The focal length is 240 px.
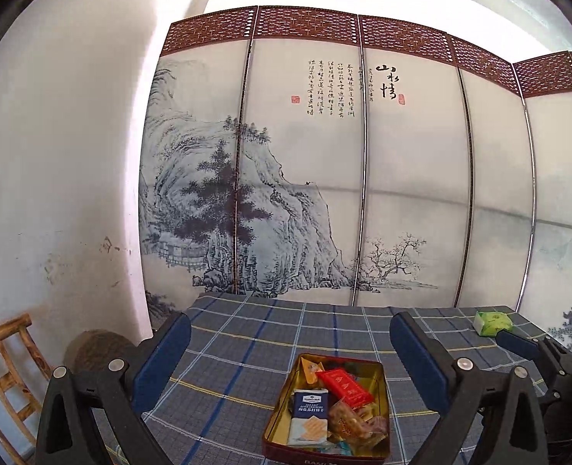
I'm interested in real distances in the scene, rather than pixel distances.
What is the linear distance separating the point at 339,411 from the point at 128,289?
3.673 ft

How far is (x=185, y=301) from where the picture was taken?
99.3cm

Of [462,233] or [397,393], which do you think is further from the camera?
[462,233]

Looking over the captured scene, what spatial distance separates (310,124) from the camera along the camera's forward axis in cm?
86.5

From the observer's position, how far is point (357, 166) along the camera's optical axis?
87.6cm

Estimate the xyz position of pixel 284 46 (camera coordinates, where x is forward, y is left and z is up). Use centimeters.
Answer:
(82.1, 1.3, 83.0)

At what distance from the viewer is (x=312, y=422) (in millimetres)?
260

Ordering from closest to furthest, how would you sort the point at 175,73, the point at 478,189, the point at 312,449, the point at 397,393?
the point at 312,449, the point at 397,393, the point at 478,189, the point at 175,73

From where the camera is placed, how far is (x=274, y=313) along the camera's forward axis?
0.73m

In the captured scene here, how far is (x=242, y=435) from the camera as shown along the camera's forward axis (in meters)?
0.26

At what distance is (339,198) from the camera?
35.29 inches

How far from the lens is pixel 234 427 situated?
278 mm

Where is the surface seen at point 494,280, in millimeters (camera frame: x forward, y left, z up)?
(793, -996, -214)

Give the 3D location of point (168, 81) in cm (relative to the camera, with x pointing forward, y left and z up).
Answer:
(86.1, 55.8, 72.8)

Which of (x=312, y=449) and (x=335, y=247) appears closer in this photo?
(x=312, y=449)

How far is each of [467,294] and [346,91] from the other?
1041 mm

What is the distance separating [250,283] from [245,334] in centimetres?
38.1

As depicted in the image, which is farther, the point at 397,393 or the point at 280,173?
the point at 280,173

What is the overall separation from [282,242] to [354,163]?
1.381ft

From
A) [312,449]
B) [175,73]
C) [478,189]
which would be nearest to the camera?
[312,449]

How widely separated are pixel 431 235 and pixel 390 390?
69.2 cm

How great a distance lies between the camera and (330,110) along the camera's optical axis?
2.802ft

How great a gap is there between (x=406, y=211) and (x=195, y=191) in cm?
85.9
